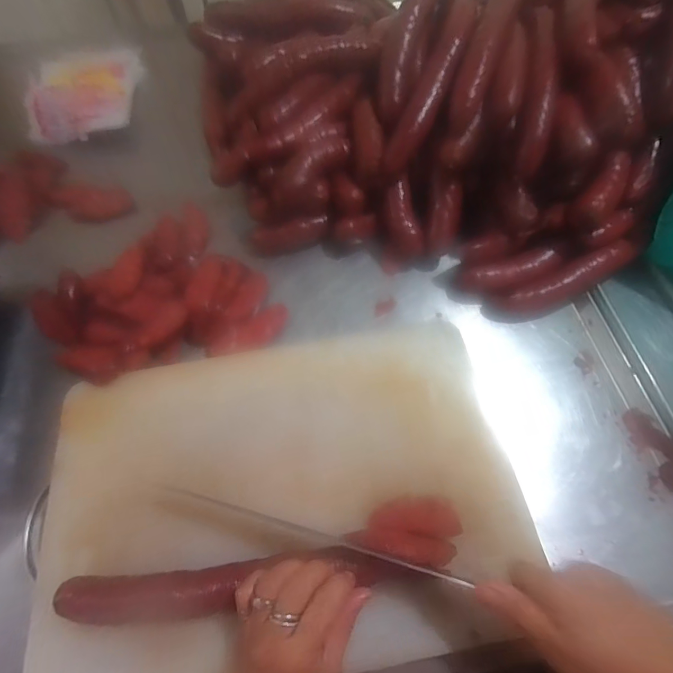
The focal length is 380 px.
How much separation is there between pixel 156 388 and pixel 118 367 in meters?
0.052

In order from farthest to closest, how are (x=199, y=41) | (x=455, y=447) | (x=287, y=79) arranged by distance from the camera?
(x=199, y=41), (x=287, y=79), (x=455, y=447)

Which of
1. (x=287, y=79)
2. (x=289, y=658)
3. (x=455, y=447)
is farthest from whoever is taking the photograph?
(x=287, y=79)

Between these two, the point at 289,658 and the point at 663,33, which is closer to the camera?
the point at 289,658

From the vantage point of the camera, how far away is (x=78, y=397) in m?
0.404

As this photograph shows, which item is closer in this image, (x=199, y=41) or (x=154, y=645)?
(x=154, y=645)

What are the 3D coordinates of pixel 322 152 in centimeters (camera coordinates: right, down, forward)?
(-1.8, -22.8, 47.7)

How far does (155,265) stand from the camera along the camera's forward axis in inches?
18.83

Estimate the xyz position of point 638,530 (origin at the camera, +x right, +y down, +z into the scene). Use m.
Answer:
(0.296, 0.191, 0.377)

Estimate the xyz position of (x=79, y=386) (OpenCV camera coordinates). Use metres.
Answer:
(-0.283, 0.055, 0.413)

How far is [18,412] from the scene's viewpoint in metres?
0.442

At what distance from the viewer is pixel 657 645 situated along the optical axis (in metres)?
0.224

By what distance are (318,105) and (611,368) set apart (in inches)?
19.63

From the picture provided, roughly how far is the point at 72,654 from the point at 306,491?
0.716 ft

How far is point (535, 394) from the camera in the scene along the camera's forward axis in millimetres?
447

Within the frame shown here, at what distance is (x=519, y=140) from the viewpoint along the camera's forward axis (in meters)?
0.430

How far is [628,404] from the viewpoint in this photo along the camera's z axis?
0.426 meters

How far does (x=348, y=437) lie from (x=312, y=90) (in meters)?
0.476

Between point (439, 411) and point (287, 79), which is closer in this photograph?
point (439, 411)

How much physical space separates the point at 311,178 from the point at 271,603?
17.42 inches

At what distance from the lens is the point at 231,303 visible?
46.3cm

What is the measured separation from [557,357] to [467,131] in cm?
28.5

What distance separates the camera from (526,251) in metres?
0.465
